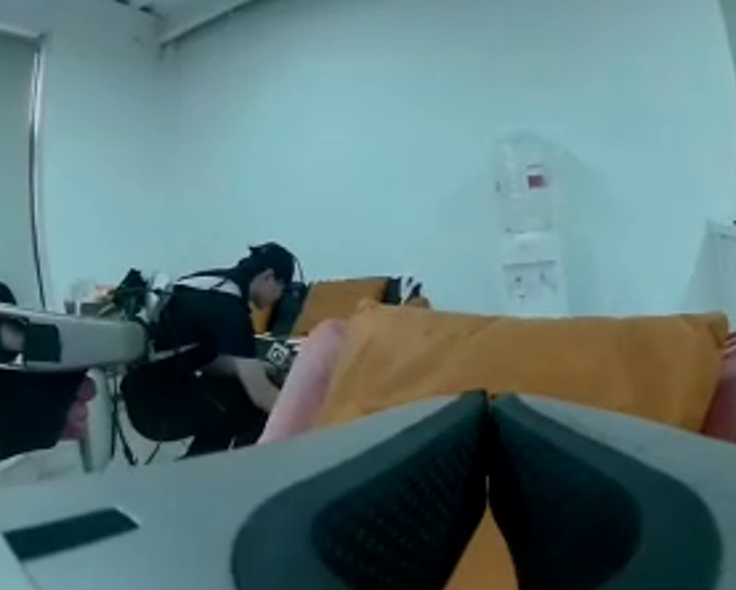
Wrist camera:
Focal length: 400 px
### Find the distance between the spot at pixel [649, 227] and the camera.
Approximately 180 cm.

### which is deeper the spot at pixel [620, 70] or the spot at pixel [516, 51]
The spot at pixel [516, 51] is further.

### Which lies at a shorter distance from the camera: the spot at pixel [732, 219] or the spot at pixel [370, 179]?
Looks like the spot at pixel [732, 219].

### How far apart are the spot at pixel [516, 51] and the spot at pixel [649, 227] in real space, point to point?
Close to 127 cm.

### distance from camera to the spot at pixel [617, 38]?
About 160 cm.

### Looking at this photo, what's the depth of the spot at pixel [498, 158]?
About 183 cm.

